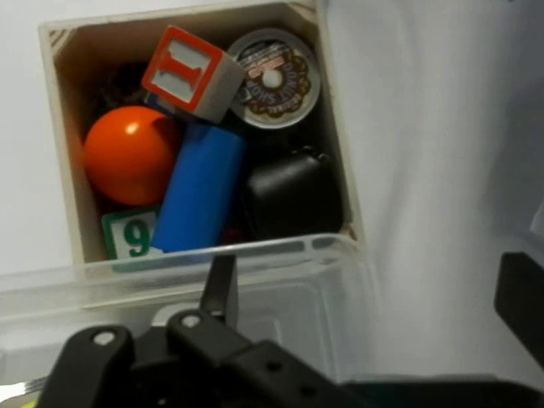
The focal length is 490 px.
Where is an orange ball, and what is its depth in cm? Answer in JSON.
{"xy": [128, 160], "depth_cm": 22.0}
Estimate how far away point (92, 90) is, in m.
0.244
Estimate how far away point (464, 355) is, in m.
0.284
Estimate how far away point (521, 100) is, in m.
0.299
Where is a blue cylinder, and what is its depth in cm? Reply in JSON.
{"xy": [201, 183], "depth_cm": 22.0}
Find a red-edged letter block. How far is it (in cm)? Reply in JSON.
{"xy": [184, 71], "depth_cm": 20.4}
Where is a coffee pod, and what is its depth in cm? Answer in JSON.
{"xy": [277, 81], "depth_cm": 23.5}
